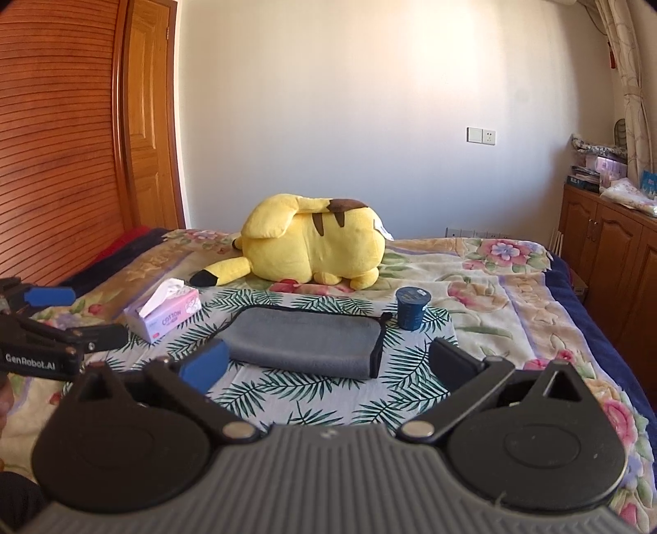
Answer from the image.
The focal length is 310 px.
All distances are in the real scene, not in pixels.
direct distance pixel column 225, row 135–pixel column 197, row 214 ... 62 cm.
direct distance pixel column 538, row 389–pixel column 274, row 200 ... 78 cm.
direct distance pixel column 333, row 397–pixel column 438, row 302 ... 39 cm.
pixel column 333, row 397 camera range ... 42 cm.
camera depth of pixel column 538, row 389 ... 6 cm.
pixel column 197, row 214 distance from viewpoint ... 204 cm.
pixel column 225, row 135 depth value ... 175 cm.
